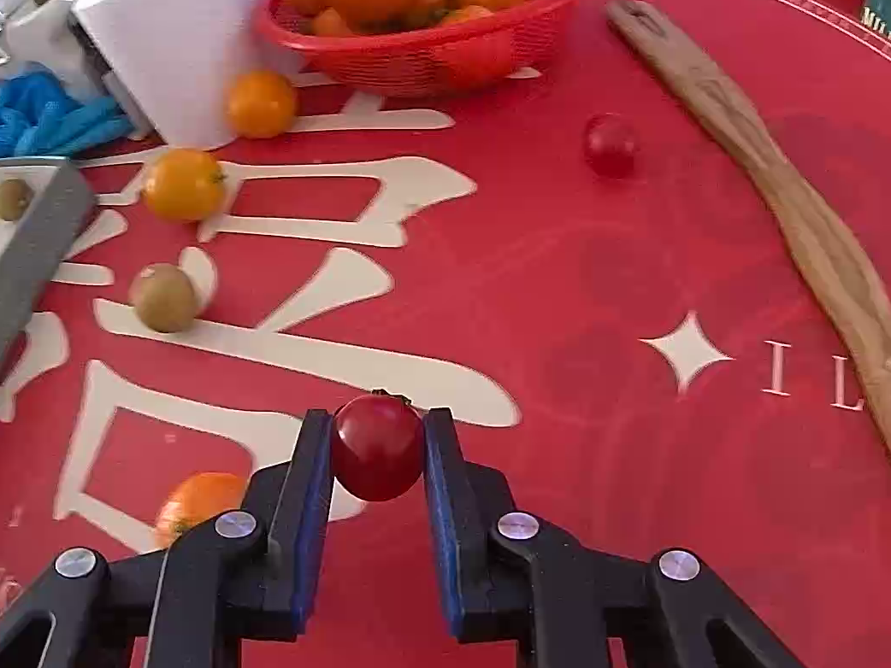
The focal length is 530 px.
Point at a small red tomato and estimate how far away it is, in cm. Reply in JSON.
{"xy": [380, 439], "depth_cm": 10.7}
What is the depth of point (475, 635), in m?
0.064
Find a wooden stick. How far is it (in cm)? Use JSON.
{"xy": [832, 262], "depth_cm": 12.8}
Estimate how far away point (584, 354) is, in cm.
14.9
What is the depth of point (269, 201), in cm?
22.2
